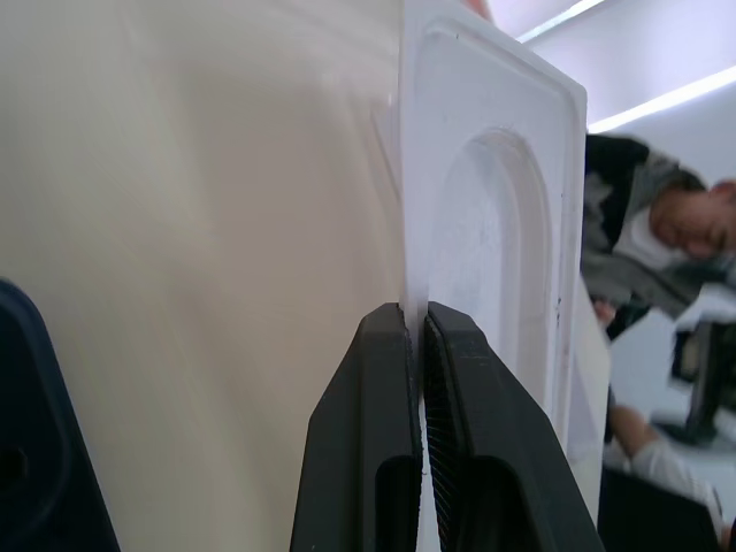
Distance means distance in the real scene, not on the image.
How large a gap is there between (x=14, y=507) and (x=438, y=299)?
0.102 metres

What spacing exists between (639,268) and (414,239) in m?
1.072

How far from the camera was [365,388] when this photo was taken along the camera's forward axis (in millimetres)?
67

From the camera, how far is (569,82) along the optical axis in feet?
0.503

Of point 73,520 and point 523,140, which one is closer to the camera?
point 73,520

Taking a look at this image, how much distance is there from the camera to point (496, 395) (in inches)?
2.62

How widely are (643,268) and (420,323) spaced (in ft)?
3.531

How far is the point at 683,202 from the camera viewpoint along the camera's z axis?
3.042 ft

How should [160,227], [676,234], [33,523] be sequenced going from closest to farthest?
1. [33,523]
2. [160,227]
3. [676,234]

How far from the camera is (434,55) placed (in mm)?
105

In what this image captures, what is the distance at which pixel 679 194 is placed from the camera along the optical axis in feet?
3.087

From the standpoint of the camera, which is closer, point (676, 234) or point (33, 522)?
point (33, 522)

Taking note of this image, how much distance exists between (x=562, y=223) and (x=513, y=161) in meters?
0.035

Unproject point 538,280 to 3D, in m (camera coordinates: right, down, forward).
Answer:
(0.058, 0.001, 0.155)

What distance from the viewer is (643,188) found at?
0.974m

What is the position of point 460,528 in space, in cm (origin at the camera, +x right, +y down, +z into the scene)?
(1.3, 3.6, 6.4)

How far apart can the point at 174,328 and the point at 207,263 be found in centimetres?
2.3

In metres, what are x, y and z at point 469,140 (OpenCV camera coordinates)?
(0.028, -0.038, 0.124)

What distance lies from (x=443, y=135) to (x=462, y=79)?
0.016 metres

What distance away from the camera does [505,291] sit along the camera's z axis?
0.486 ft

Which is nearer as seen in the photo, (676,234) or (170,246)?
(170,246)

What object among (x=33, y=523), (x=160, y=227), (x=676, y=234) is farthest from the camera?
(x=676, y=234)

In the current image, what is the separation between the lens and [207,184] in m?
0.145
